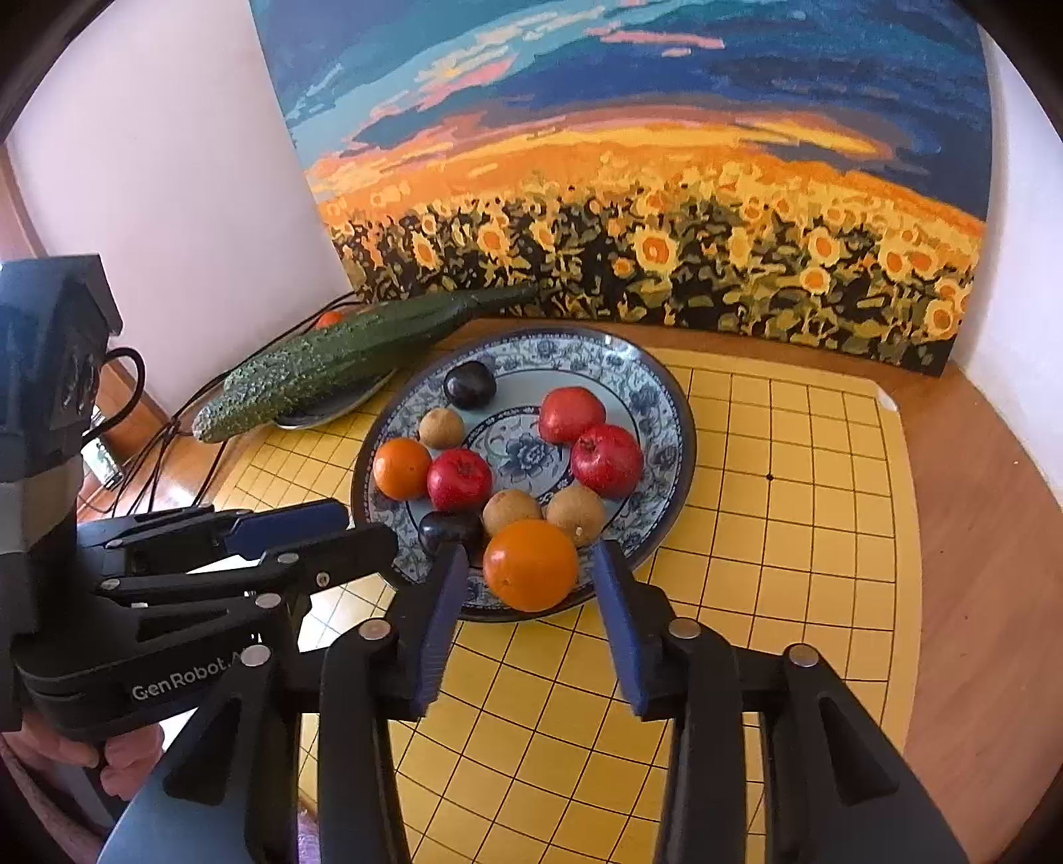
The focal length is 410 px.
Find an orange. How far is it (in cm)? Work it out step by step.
Pixel: (529, 562)
Edge pixels: (498, 532), (564, 598)
Size in the image = sqrt((564 - 498)^2 + (598 - 532)^2) = 93 px
Real size ≈ 3.3 cm
Depth = focal length * real size / size in the image = 410 * 3.3 / 93 = 14.5 cm
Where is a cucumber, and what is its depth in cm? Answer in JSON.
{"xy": [311, 364], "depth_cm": 23.8}
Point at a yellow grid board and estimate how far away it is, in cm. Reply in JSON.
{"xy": [795, 535], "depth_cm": 14.9}
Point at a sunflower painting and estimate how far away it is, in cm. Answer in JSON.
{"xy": [773, 169], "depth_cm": 14.9}
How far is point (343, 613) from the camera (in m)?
0.18
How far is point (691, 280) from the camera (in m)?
0.22
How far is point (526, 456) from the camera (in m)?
0.21
